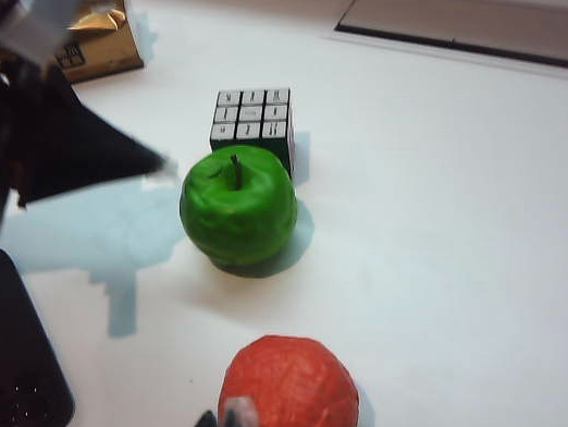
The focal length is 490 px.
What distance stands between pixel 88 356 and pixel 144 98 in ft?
0.88

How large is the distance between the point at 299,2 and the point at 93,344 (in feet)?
1.43

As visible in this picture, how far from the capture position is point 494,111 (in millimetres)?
433

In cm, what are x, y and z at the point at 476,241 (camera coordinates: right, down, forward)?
(13.5, 2.0, 35.3)

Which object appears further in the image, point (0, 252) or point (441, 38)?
point (441, 38)

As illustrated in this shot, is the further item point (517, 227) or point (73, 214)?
point (73, 214)

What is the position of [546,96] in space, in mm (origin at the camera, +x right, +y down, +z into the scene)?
(226, -100, 438)

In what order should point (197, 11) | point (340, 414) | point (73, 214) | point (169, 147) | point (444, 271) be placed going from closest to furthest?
point (340, 414)
point (444, 271)
point (73, 214)
point (169, 147)
point (197, 11)

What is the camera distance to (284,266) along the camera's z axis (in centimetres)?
35.4

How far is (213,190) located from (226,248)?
39 mm

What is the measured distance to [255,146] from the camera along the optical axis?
362mm

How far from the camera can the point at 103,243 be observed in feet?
1.25

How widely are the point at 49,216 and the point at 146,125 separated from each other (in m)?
0.12

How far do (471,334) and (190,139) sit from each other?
0.924 ft

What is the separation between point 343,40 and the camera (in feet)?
1.71

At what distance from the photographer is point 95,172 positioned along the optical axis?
295 millimetres

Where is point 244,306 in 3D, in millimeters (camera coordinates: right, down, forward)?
(-27, 64, 336)

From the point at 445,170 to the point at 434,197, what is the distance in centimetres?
3.0

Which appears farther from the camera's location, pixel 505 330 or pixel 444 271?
pixel 444 271

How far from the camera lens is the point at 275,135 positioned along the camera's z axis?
356mm

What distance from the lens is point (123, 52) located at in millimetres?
506

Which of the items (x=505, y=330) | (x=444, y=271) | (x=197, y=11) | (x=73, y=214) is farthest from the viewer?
(x=197, y=11)

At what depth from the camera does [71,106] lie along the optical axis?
288 mm
